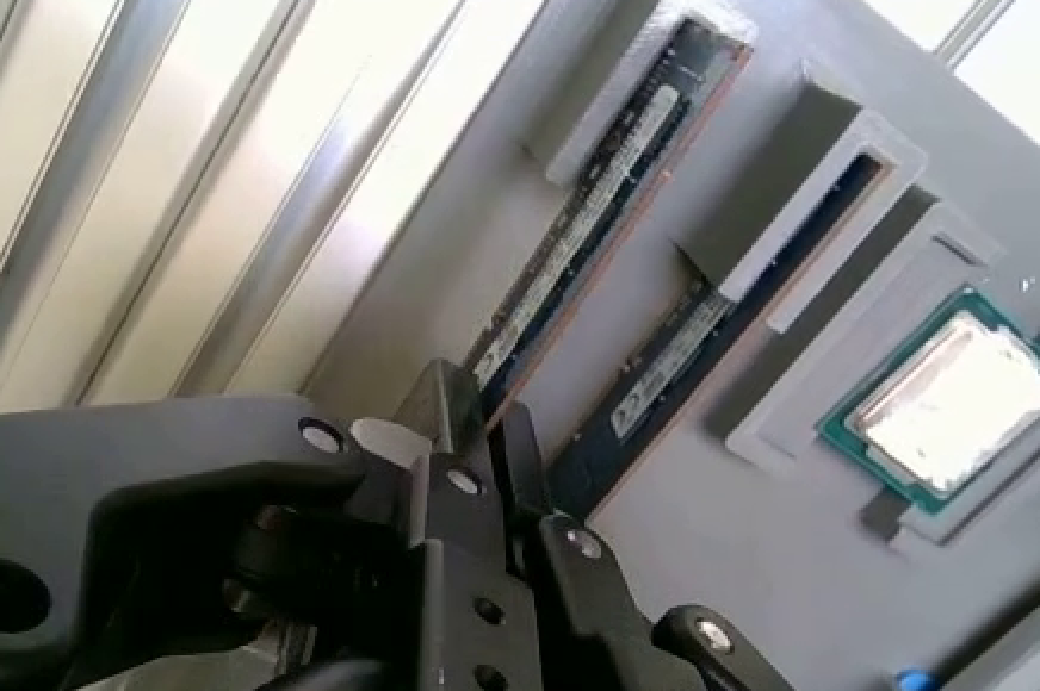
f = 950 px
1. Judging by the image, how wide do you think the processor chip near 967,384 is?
3.7 centimeters.
